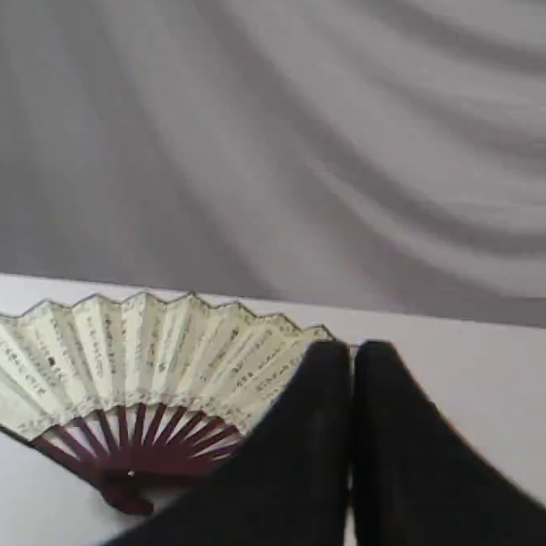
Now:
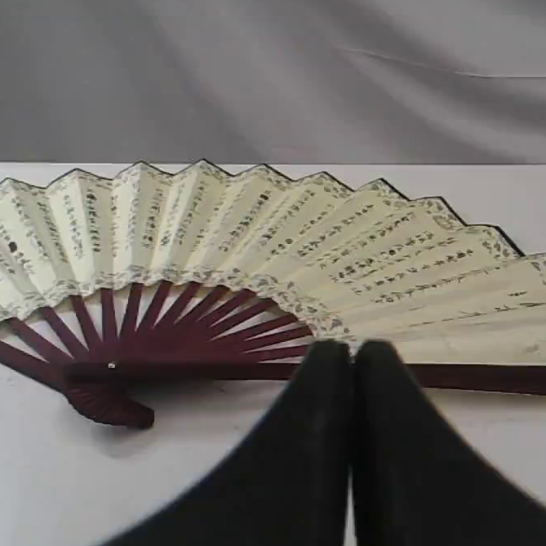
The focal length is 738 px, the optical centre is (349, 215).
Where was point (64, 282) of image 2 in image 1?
[91, 398]
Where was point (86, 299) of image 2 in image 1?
[106, 413]
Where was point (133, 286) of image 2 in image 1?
[139, 406]
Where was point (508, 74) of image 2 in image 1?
[448, 201]
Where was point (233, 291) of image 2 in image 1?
[208, 417]
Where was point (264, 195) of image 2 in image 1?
[235, 330]
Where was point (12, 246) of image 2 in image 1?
[51, 360]
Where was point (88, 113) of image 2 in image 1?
[85, 196]
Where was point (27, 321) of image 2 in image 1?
[66, 427]
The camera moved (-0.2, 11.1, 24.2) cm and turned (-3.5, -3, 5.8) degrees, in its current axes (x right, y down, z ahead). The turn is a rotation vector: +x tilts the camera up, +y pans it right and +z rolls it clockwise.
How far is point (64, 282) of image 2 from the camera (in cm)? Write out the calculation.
Same point in image 1: (91, 398)
Lens distortion: small
Corrected for the turn = (91, 398) rotated by (3.5, 3, -5.8) degrees = (154, 371)
Disparity in x = 154 - 64 = 90 px
Pixels from centre = 154 - 349 = -195 px
Depth = (focal length * move right - pixels from centre * move ahead) / disparity = (738 * (-0.2) - (-195) * 24.2) / 90 = (-147.6 - (-4719)) / 90 = 4571.4 / 90 = 50.8 cm
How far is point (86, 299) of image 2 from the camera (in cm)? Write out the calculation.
Same point in image 1: (106, 413)
Lens distortion: small
Corrected for the turn = (106, 413) rotated by (3.5, 3, -5.8) degrees = (170, 384)
Disparity in y = 384 - 299 = 85 px
Pixels from centre = 384 - 215 = 169 px
Depth = (focal length * move down - pixels from centre * move ahead) / disparity = (738 * 11.1 - 169 * 24.2) / 85 = (8191.8 - 4089.8) / 85 = 4102 / 85 = 48.3 cm
